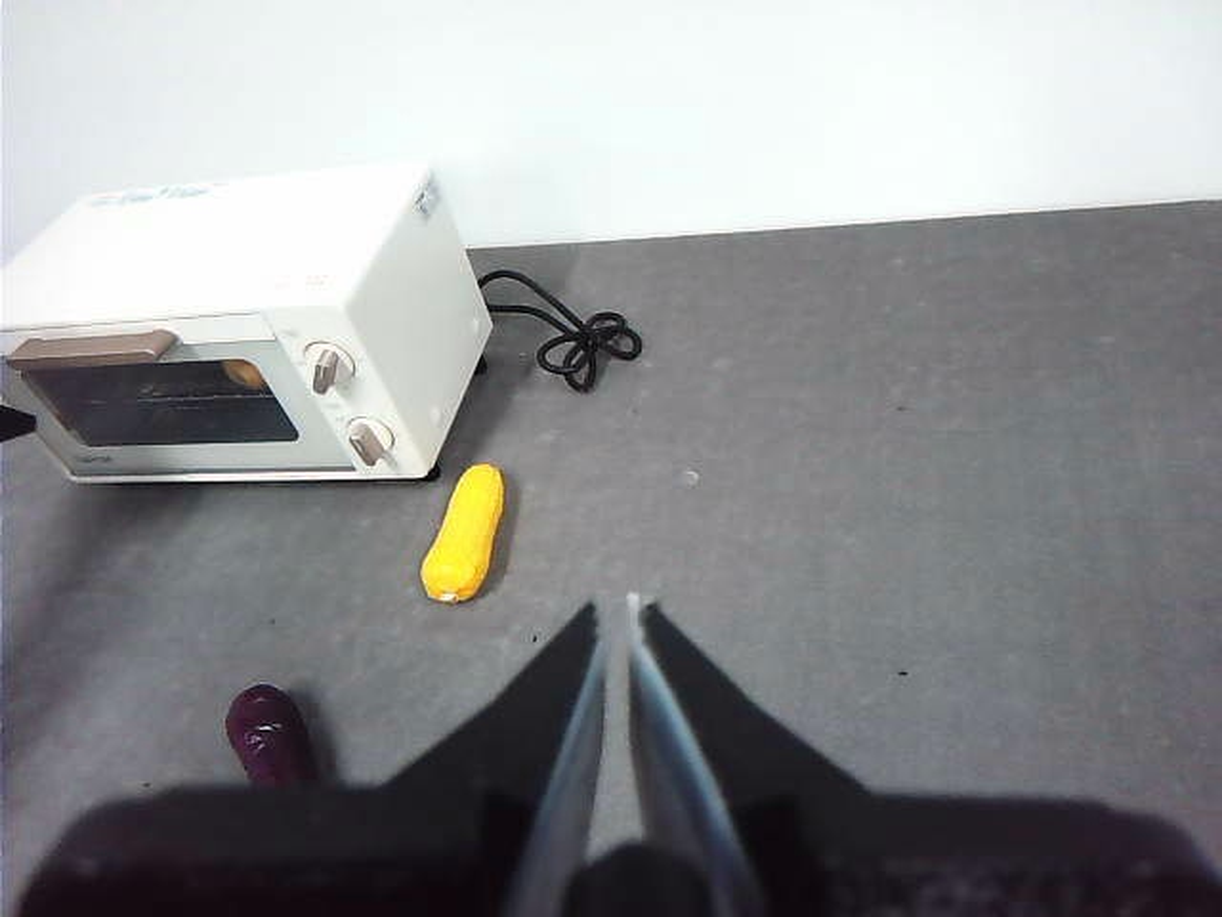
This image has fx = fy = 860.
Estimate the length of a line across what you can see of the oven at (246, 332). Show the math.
Actual span ≈ 25.5 cm
Edge pixels: (245, 181), (247, 479)
Apparent span = √((247 − 245)² + (479 − 181)²) = 298 px
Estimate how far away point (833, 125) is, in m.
0.84
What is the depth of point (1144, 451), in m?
0.62
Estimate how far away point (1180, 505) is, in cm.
58.8
